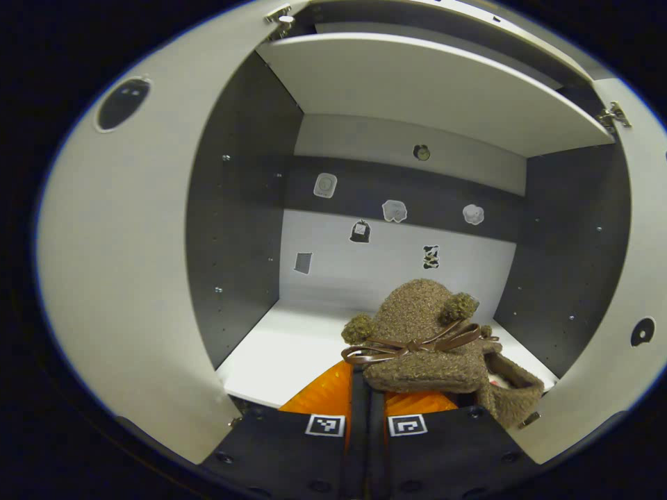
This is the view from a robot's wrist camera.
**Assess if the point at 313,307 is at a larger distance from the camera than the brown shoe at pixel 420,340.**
yes

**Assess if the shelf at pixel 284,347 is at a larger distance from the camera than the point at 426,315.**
yes

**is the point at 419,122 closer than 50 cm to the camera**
yes

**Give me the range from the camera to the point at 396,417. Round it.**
6 cm

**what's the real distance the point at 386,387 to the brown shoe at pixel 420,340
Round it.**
4 cm

